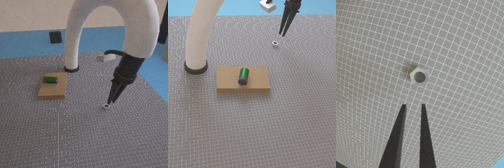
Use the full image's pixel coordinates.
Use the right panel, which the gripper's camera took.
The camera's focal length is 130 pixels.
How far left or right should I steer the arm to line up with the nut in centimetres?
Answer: Right 0.4 cm.
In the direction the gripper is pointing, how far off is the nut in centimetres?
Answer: Approximately 4.5 cm.
